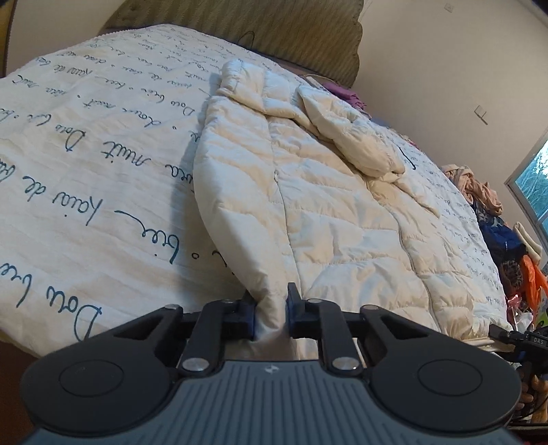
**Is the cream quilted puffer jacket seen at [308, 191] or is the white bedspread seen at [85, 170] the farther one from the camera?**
the cream quilted puffer jacket

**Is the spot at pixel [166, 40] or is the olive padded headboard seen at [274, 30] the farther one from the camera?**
the olive padded headboard seen at [274, 30]

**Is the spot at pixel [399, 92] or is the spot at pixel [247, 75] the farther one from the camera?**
the spot at pixel [399, 92]

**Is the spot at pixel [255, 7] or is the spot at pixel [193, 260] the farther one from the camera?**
the spot at pixel [255, 7]

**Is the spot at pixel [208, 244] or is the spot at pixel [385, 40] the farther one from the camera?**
the spot at pixel [385, 40]

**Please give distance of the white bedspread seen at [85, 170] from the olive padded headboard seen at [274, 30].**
135.6 cm

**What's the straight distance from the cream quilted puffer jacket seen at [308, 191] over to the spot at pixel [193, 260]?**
14.8 cm

